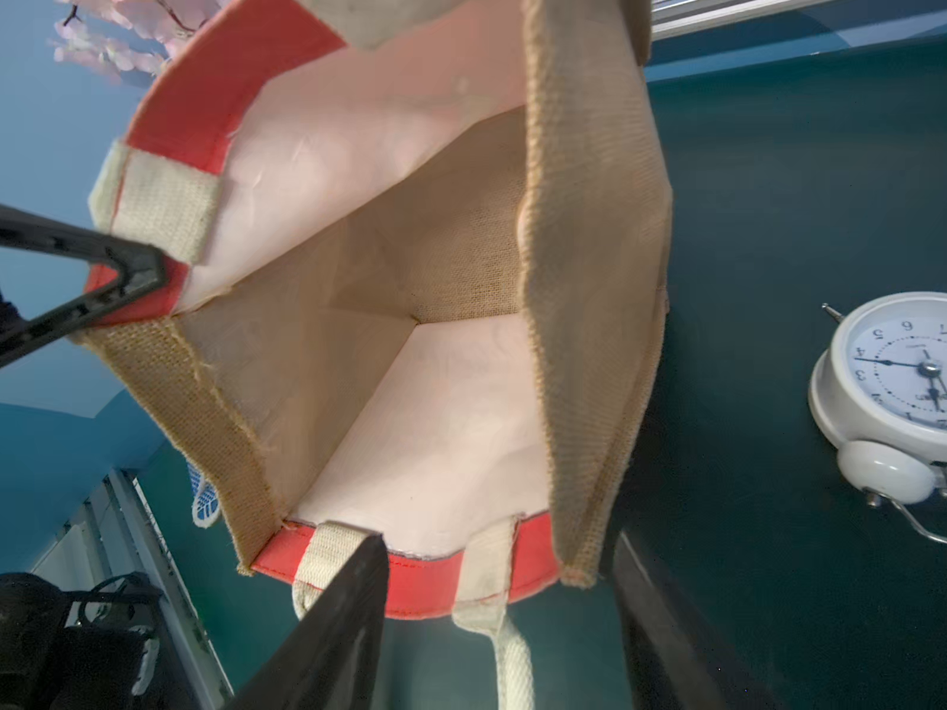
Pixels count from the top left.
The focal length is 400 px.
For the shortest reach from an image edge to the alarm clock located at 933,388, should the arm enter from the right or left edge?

right

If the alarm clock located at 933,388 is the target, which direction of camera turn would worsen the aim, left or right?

left

